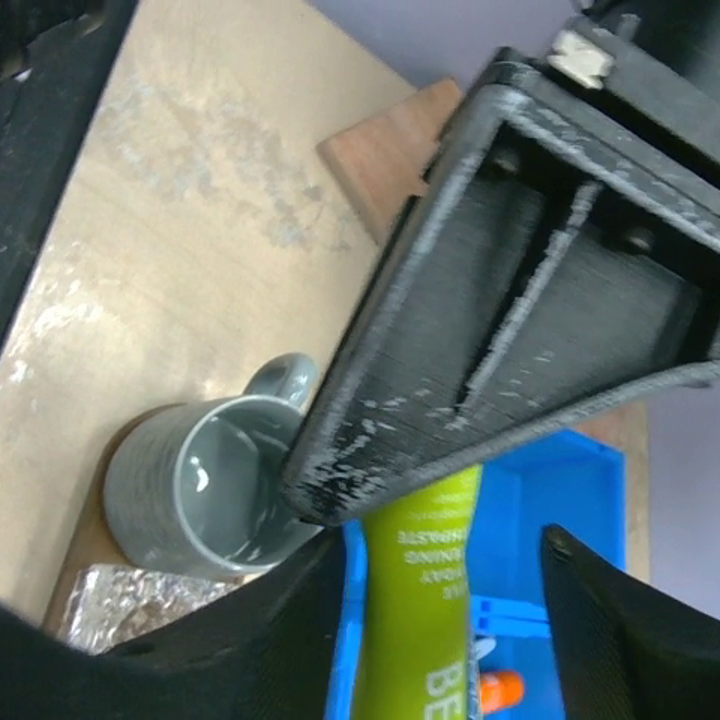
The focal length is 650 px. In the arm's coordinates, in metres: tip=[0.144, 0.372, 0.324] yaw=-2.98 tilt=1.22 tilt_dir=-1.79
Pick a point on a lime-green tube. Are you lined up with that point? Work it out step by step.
Lime-green tube: pixel (413, 656)
Spot straight below the gripper: (95, 559)
Gap right in the image ~ -0.010 m (measured in the arm's xy plane; from this camera angle, the point appears right of the landing spot)
Gap up in the image ~ -0.026 m
Image right, in the arm's axes = (cos(yaw), sin(yaw)) = (cos(-2.98), sin(-2.98)) = (-0.987, -0.161)
Image up, in the arm's axes = (-sin(yaw), cos(yaw)) = (0.161, -0.987)
Move = gap right * image right + gap up * image up = -0.010 * (-0.987, -0.161) + (-0.026) * (0.161, -0.987) = (0.006, 0.027) m
Goal = tip + move = (0.144, 0.372) + (0.006, 0.027) = (0.150, 0.399) m
Distance to move = sqrt(0.006**2 + 0.027**2) = 0.028 m
Lined up (within 0.02 m)? 0.028 >= 0.02, so no
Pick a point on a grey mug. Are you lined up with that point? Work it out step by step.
Grey mug: pixel (183, 524)
Spot straight below the gripper: (95, 559)
Gap right in the image ~ 0.028 m
Gap up in the image ~ 0.016 m
Image right, in the arm's axes = (cos(yaw), sin(yaw)) = (cos(-2.98), sin(-2.98)) = (-0.987, -0.161)
Image up, in the arm's axes = (-sin(yaw), cos(yaw)) = (0.161, -0.987)
Move = gap right * image right + gap up * image up = 0.028 * (-0.987, -0.161) + 0.016 * (0.161, -0.987) = (-0.025, -0.020) m
Goal = tip + move = (0.144, 0.372) + (-0.025, -0.020) = (0.119, 0.352) m
Distance to move = sqrt((-0.025)**2 + (-0.020)**2) = 0.032 m
Lined up (within 0.02 m)? 0.032 >= 0.02, so no
